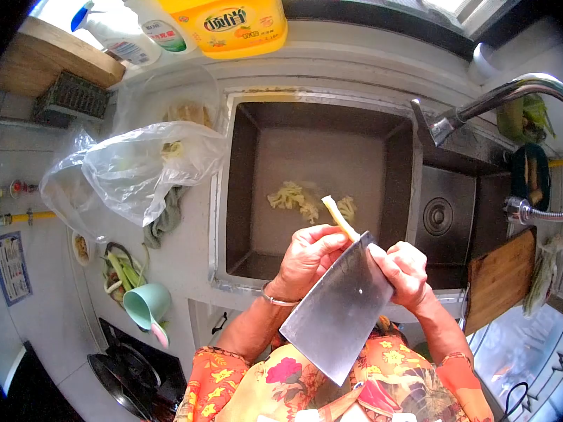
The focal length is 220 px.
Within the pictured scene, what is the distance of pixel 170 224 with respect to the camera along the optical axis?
1.420 feet

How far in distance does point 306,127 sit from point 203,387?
1.898 ft

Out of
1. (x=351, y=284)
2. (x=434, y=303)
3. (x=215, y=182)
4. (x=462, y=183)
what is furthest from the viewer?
(x=462, y=183)

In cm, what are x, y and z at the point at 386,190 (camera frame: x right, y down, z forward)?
(27.8, -5.7, 52.7)

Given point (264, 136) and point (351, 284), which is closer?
point (351, 284)

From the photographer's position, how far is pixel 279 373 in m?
0.19

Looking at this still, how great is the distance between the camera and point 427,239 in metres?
0.53

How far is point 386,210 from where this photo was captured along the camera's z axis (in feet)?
1.76

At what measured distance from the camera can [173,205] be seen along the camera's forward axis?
0.42 meters

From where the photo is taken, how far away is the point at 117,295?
1.473ft

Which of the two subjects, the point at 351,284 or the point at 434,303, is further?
the point at 434,303

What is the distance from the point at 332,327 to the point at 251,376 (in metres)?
0.14

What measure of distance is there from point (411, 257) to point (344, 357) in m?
0.17

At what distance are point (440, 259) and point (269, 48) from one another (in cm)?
69.2

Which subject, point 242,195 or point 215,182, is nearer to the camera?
point 215,182

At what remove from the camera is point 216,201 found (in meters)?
0.43

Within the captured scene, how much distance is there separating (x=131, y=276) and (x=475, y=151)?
3.040 feet

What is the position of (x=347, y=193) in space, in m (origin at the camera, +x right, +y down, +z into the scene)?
(0.172, -0.047, 0.551)

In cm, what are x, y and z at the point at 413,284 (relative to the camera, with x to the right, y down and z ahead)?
(16.4, 9.0, 22.3)

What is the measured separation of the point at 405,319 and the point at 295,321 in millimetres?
423

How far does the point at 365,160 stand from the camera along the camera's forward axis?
20.76 inches

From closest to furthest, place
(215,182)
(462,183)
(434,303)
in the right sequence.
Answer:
(434,303) < (215,182) < (462,183)

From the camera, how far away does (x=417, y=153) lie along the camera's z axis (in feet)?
1.18
